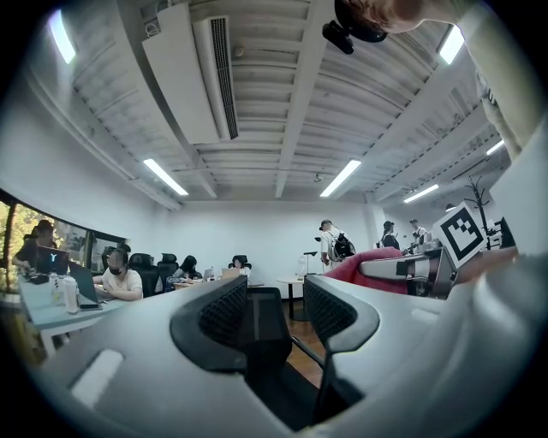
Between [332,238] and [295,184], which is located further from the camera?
[295,184]

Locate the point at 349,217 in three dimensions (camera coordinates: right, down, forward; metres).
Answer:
(2.145, 0.077, 3.488)

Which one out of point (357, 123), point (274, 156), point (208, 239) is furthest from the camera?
point (208, 239)

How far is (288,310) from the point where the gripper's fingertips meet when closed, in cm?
279.0

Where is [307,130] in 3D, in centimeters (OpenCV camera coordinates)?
(47.0, -128.2, 171.5)

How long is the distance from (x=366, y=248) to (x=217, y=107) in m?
4.525

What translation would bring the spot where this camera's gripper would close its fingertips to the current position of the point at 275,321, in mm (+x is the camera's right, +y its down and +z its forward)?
(-16, 598, 548)

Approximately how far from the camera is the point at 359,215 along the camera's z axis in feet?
11.661

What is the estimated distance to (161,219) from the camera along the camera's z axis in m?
2.914

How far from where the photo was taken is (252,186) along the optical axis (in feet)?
10.915

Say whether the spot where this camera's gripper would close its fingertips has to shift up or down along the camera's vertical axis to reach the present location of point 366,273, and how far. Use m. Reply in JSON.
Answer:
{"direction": "down", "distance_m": 0.036}

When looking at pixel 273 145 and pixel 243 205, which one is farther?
pixel 243 205

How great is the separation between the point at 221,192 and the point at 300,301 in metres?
3.347

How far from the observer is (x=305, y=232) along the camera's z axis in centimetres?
323.4

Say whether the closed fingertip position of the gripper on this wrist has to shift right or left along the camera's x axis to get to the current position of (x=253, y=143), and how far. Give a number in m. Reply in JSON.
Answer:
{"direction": "left", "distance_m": 0.398}

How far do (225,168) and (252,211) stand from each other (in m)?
1.263

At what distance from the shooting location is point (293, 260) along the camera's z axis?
3.005 meters

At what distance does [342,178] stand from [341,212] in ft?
5.800

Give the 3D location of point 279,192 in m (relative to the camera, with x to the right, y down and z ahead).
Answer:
(0.072, -0.540, 3.085)

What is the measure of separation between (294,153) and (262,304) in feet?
7.543

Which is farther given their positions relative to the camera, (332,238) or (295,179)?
(295,179)

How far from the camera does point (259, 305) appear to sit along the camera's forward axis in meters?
0.700

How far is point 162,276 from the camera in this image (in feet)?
4.938

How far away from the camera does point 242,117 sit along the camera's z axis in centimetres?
147.6

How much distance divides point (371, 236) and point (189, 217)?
17.232ft

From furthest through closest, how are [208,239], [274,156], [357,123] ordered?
[208,239] → [274,156] → [357,123]

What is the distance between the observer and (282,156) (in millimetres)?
2128
